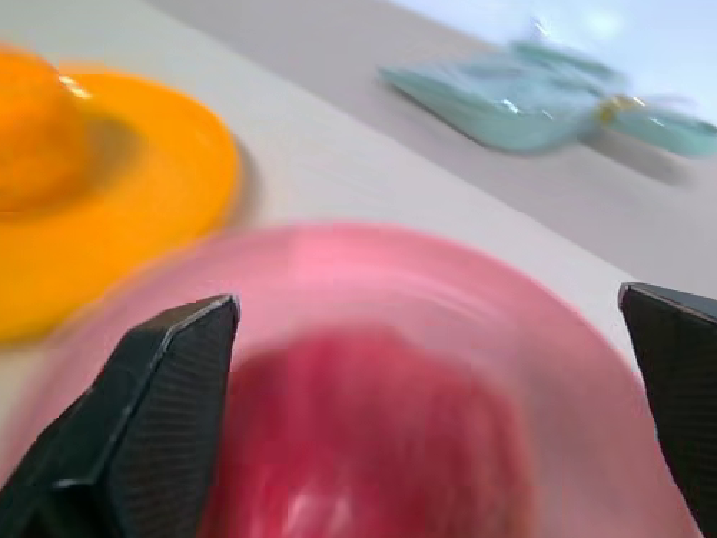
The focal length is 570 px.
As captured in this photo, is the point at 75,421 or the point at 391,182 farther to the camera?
the point at 391,182

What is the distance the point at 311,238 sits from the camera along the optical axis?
253 mm

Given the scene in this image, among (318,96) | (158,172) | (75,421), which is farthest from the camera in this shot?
(318,96)

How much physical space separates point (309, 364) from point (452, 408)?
5.3cm

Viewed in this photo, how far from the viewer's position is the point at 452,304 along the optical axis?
0.242 metres

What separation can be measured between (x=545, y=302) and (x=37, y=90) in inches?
9.19

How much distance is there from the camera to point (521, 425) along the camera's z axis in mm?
197

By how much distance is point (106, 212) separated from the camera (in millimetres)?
272

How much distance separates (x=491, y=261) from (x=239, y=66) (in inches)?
10.65

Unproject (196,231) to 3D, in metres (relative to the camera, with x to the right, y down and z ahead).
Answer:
(-0.074, -0.017, 0.263)

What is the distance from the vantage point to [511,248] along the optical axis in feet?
0.961

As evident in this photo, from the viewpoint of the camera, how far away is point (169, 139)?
316 millimetres

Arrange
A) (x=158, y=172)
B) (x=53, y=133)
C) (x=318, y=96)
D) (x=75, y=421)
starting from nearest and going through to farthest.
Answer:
(x=75, y=421) → (x=53, y=133) → (x=158, y=172) → (x=318, y=96)

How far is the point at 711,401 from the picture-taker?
0.073 metres

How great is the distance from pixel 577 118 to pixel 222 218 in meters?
0.262

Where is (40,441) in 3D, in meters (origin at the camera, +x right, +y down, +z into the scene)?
(-0.034, 0.019, 0.061)

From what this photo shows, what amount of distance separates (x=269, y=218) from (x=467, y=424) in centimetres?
14.8

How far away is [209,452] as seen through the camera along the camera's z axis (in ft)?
0.277

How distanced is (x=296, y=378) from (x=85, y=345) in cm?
7.9

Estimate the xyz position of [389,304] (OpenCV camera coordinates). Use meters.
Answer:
(0.013, 0.015, 0.239)

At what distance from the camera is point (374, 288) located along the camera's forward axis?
0.804ft

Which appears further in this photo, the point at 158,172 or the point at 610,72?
the point at 610,72

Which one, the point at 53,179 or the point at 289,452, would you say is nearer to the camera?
the point at 289,452
